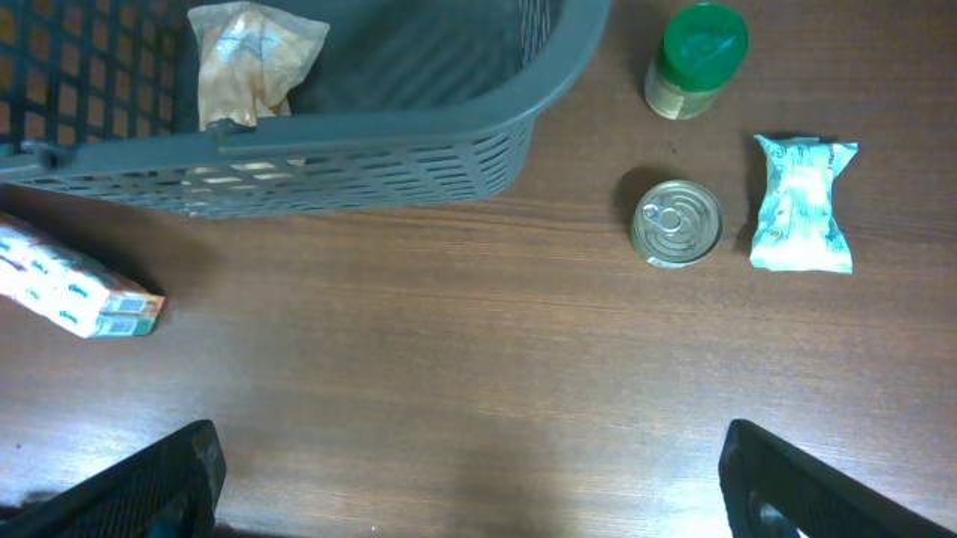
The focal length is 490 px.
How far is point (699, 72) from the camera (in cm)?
39.0
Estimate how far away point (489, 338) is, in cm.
46.9
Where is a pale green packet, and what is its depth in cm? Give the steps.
Location: (799, 244)
Edge pixels: (800, 269), (806, 138)
Apparent span = sqrt((806 - 800)**2 + (269 - 138)**2) = 131 px
Actual span ~ 11.6 cm
Depth = focal length * actual span / apparent span = 490 * 11.6 / 131 = 43.4 cm
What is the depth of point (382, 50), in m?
0.493
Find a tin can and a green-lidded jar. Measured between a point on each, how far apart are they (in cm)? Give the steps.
Tin can: at (676, 224), depth ~ 42.9 cm
Green-lidded jar: at (703, 50), depth ~ 38.9 cm
Gap in the image plane ~ 13.8 cm
Depth gap = 42.9 - 38.9 = 4.0 cm
Straight-line distance = sqrt(gap in the image plane**2 + depth gap**2) = sqrt(13.8**2 + 4.0**2) = 14.4 cm
